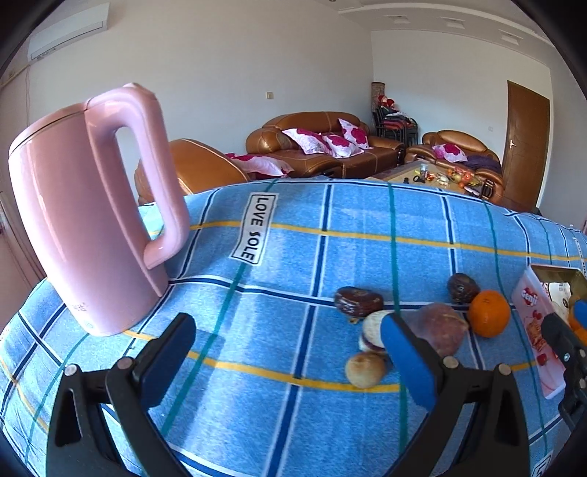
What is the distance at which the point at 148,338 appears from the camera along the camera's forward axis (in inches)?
6.44

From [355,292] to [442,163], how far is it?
10.205ft

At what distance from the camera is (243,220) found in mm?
259

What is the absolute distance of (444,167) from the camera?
7.214 feet

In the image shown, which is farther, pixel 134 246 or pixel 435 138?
pixel 435 138

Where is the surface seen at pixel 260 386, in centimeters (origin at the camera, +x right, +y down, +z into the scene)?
(-1.8, 9.2, 13.3)

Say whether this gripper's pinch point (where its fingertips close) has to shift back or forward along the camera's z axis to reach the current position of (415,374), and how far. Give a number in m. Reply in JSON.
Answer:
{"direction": "back", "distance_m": 0.063}

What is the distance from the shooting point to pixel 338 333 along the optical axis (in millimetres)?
171

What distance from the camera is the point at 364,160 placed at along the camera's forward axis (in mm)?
2118

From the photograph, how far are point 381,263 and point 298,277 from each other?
86 mm

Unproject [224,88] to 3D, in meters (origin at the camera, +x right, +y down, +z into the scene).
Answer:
(-0.627, -1.638, 1.762)

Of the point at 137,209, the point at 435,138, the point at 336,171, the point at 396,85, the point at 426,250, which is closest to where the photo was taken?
the point at 137,209

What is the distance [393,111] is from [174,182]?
399.1 centimetres

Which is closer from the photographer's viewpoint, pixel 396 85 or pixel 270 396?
pixel 270 396

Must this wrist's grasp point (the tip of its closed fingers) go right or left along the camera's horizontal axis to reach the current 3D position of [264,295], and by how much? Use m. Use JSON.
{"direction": "left", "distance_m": 0.020}

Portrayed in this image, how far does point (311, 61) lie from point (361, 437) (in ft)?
11.19

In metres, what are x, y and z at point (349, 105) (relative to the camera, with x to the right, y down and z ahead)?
(1.014, -2.355, 2.969)

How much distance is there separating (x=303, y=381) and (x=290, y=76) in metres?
3.01

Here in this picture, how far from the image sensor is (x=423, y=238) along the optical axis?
0.730 ft

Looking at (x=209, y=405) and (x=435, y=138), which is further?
(x=435, y=138)

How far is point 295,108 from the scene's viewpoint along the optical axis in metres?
2.40

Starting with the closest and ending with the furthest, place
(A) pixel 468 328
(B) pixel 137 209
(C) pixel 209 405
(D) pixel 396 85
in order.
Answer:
(C) pixel 209 405, (A) pixel 468 328, (B) pixel 137 209, (D) pixel 396 85

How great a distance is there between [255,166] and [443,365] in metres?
1.30

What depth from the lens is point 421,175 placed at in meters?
1.41

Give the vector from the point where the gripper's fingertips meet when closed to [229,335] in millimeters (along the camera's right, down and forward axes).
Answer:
(-46, 34, 40)

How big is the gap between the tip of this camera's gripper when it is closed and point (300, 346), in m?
0.05

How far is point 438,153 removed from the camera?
2390 millimetres
